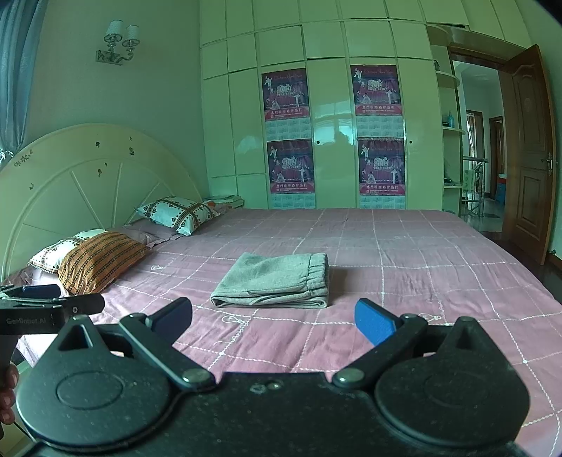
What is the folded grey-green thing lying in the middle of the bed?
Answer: A folded blanket or towel
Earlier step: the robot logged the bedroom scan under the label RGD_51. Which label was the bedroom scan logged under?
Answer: RGD_51
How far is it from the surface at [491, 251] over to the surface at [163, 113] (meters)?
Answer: It comes to 2.15 m.
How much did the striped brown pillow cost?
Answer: I can't tell the pillow's price from a photo.
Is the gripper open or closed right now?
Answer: The gripper is open, with its two fingers spread apart.
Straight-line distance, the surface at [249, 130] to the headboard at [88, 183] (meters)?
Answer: ~1.43 m
